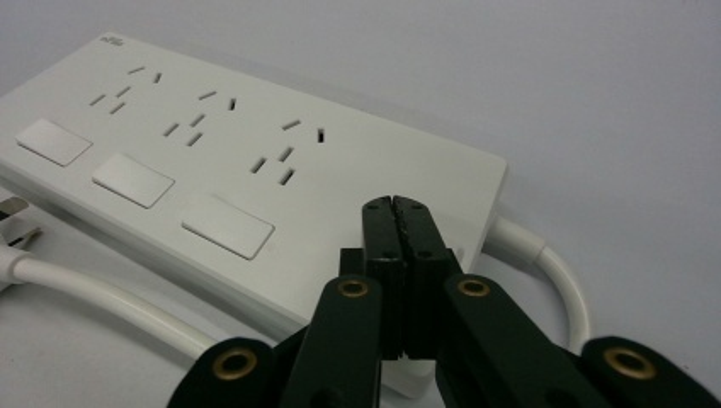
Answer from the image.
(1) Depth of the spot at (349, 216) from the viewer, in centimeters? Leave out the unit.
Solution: 12.3
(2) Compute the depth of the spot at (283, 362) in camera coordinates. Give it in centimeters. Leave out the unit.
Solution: 6.1
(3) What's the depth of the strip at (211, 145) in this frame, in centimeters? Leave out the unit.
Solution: 14.3
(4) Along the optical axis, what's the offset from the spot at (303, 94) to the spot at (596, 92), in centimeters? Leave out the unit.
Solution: 3.2
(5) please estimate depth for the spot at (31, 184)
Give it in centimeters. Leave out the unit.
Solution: 14.5
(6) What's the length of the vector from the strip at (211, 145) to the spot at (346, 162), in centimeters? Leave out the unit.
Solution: 5.3
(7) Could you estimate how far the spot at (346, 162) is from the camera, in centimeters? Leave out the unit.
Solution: 13.6
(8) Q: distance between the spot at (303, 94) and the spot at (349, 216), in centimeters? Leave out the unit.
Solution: 6.6
